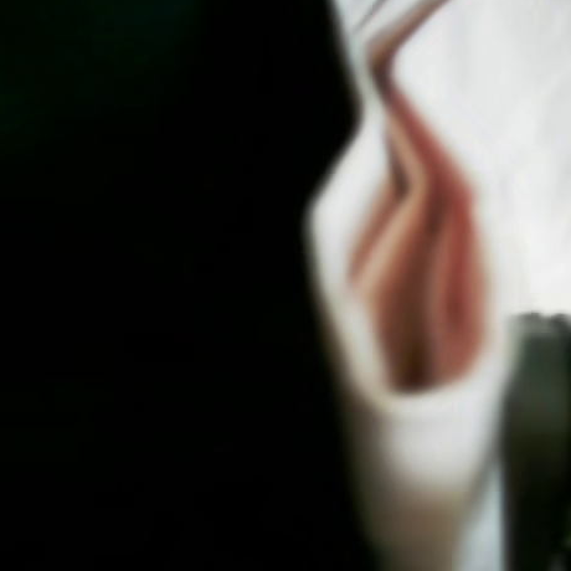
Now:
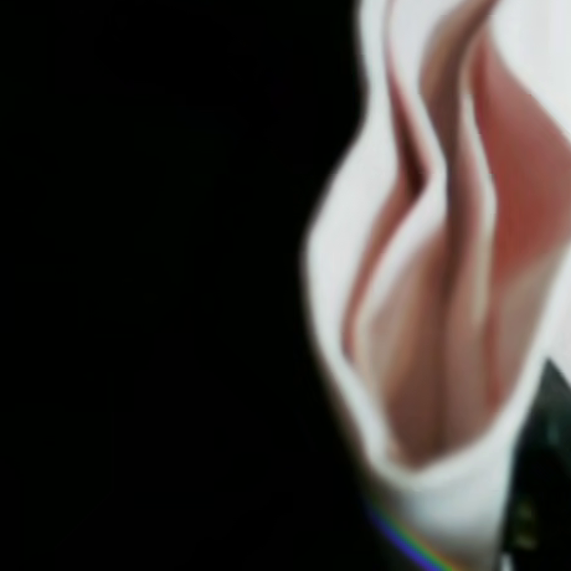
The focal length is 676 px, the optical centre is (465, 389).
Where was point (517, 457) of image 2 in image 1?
moved
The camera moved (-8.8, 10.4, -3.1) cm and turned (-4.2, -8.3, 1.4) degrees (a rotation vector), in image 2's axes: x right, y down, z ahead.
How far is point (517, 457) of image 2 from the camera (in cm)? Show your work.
Match in image 1: it moved, so can't triangulate
Depth ≈ 9.5 cm
